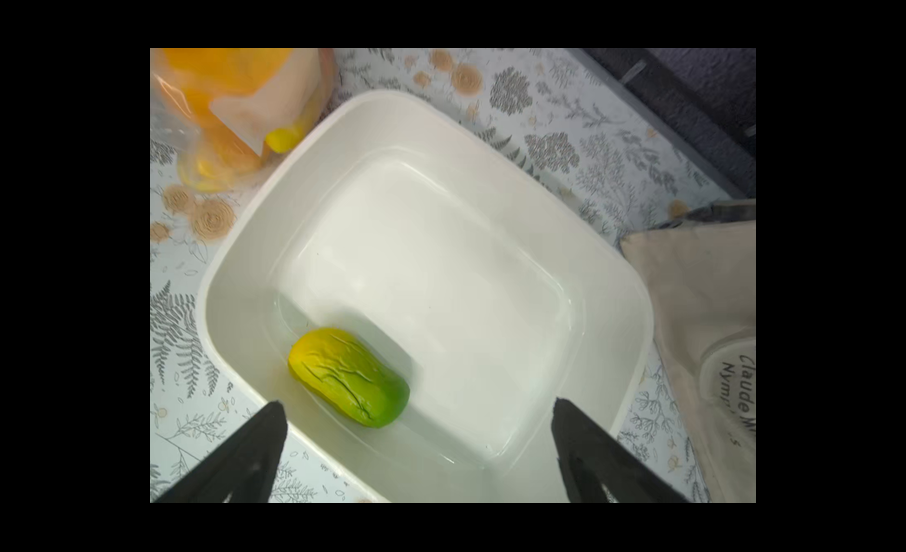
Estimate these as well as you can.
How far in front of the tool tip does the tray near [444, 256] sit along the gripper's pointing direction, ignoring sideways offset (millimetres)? 231
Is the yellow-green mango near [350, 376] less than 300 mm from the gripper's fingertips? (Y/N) Y
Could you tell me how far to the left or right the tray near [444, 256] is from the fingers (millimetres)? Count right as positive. 33
